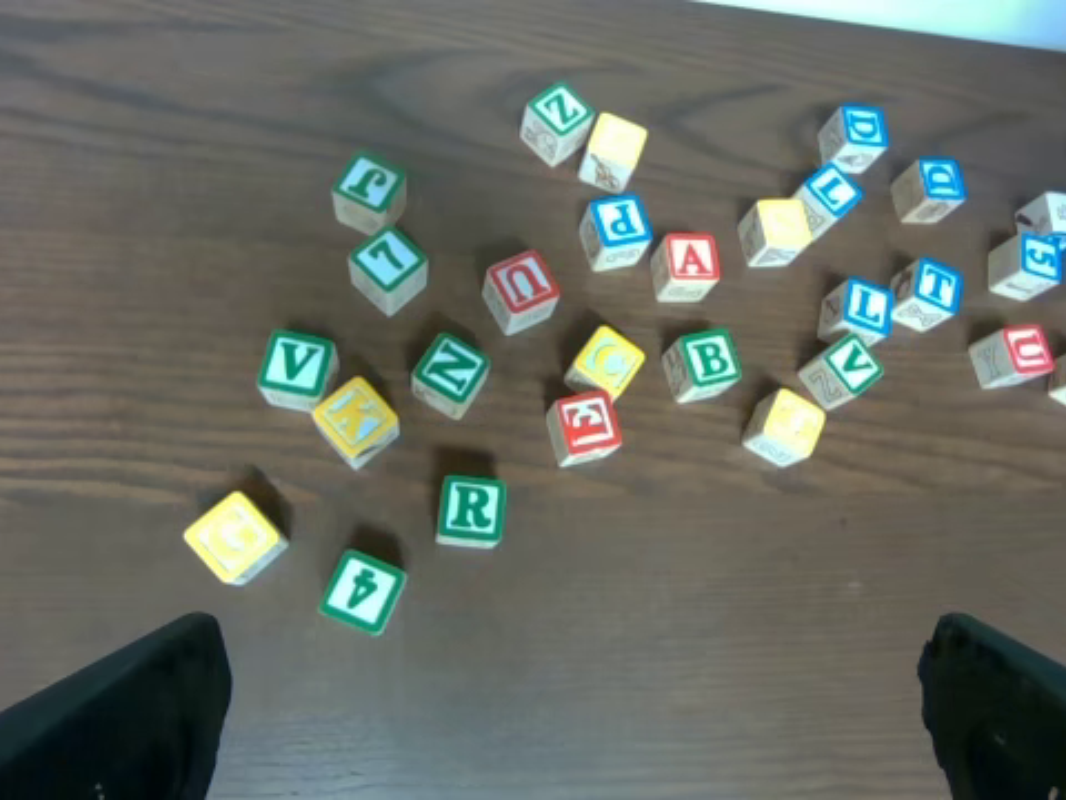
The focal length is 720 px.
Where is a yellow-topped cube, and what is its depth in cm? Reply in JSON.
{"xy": [236, 541], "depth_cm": 31.9}
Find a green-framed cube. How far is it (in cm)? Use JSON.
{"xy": [294, 374], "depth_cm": 34.5}
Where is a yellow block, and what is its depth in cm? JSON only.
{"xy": [354, 418], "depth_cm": 34.5}
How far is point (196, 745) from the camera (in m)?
0.088
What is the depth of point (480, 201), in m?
0.426
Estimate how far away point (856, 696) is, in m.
0.387
